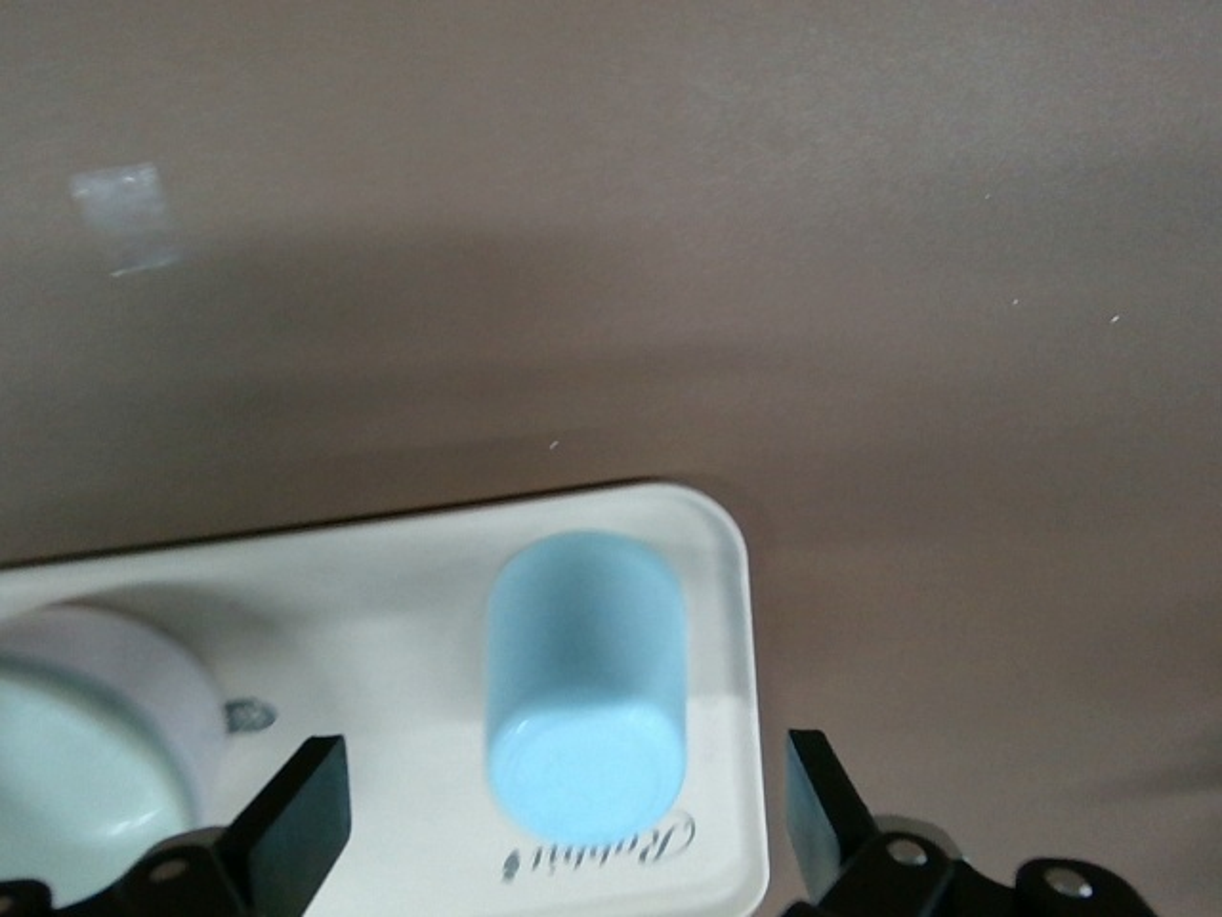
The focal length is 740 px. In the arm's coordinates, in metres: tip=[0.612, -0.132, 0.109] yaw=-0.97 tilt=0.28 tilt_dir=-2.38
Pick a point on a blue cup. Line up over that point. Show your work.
Blue cup: pixel (585, 700)
Going straight down, the gripper lands at: (571, 657)
Error right in the image ≈ 0.004 m
Error up in the image ≈ -0.005 m
Image right, in the arm's axes = (cos(yaw), sin(yaw)) = (cos(-0.97), sin(-0.97)) = (0.565, -0.825)
Image up, in the arm's axes = (-sin(yaw), cos(yaw)) = (0.825, 0.565)
Move = error right × image right + error up × image up = 0.004 × (0.565, -0.825) + (-0.005) × (0.825, 0.565) = (-0.002, -0.006) m
Goal = tip + move = (0.612, -0.132) + (-0.002, -0.006) = (0.610, -0.138) m
Distance to move = √((-0.002)² + (-0.006)²) = 0.006 m
Lined up before the move (within 0.02 m)? 0.006 < 0.02, so yes
